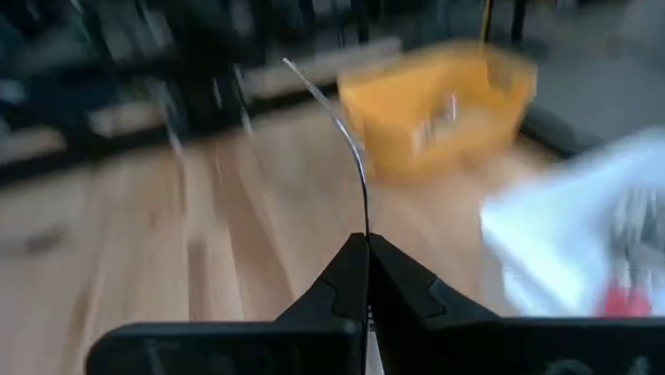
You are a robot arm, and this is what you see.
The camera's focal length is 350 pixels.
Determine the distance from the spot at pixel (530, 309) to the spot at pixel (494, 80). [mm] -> Around 329 millimetres.
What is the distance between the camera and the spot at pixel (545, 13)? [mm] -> 3280 millimetres.
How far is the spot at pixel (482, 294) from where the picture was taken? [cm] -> Roughly 24.4 centimetres.
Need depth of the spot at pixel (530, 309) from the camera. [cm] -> It's 19.6 centimetres away.
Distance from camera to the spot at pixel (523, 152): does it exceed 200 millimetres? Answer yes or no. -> Yes.
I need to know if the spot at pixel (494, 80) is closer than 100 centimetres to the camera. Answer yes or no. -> Yes.
